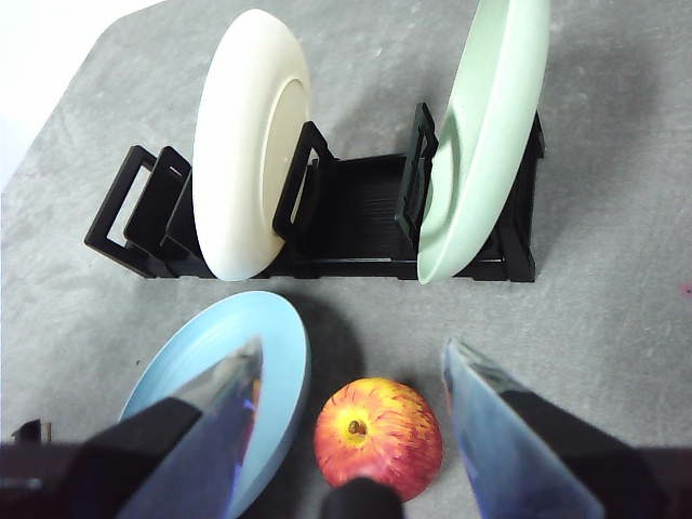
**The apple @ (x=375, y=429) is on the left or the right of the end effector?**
right

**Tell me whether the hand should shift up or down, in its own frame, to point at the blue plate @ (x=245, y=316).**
down

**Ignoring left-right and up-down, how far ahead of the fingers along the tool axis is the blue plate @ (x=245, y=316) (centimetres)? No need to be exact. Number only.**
25

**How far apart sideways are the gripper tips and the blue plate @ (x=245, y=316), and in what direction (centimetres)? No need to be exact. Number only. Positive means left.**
9

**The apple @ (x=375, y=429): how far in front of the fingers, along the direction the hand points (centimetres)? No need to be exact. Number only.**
10

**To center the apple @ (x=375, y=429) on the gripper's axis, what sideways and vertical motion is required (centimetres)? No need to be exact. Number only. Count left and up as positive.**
[-1, -11]

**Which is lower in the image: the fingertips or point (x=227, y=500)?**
point (x=227, y=500)

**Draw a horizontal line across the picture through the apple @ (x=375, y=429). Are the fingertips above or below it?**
above

